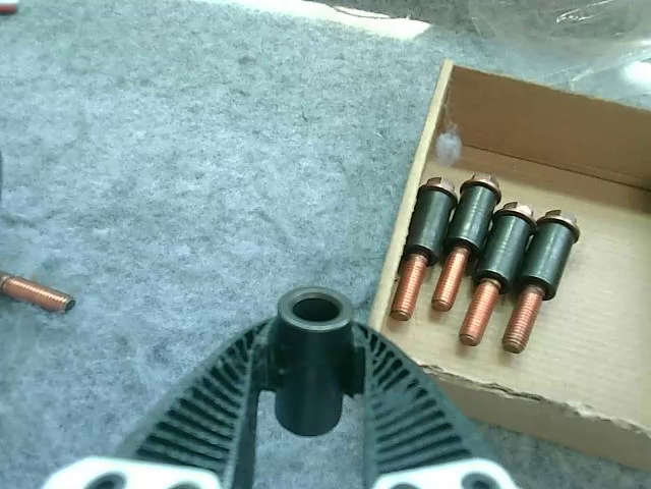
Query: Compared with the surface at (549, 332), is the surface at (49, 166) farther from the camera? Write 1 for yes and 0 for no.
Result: 1
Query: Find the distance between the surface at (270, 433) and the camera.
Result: About 7.0 in
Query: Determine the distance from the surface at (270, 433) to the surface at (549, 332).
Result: About 5.0 in
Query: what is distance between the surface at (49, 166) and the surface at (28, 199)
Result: About 0.9 in
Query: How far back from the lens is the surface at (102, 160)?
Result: About 9.6 in
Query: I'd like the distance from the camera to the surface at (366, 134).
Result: About 10.5 in
